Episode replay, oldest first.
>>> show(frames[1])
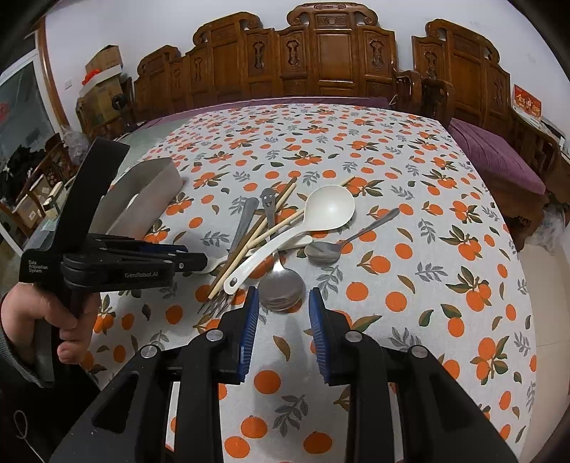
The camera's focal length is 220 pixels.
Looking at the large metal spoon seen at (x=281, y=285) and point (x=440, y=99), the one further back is point (x=440, y=99).
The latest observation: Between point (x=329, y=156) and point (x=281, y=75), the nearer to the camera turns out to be point (x=329, y=156).
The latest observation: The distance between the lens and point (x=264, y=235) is 236mm.
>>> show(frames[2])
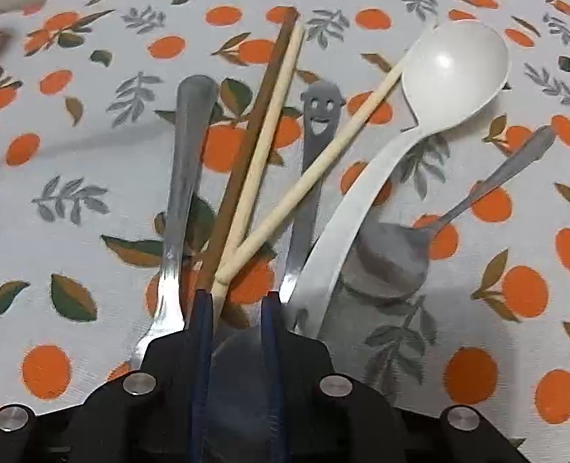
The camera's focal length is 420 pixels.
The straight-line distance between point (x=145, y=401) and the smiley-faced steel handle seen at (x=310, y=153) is 121mm.
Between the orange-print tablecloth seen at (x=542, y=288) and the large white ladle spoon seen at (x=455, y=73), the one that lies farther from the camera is the large white ladle spoon.
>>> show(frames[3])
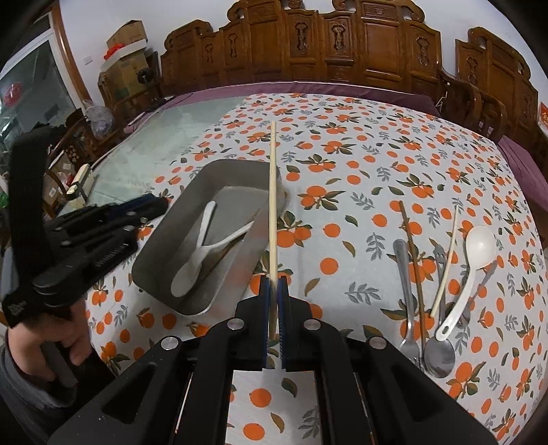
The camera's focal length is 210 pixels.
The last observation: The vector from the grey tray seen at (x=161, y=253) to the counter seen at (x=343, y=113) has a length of 491mm.
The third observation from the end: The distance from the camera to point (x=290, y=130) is 445mm.
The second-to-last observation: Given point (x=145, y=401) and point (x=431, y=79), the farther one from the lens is point (x=431, y=79).
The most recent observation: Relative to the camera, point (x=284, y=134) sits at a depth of 408mm.
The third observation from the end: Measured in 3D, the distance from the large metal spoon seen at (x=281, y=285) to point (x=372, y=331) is 89mm.
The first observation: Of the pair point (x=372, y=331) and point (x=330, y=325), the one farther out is point (x=372, y=331).
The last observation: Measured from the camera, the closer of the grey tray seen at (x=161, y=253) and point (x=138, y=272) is point (x=138, y=272).
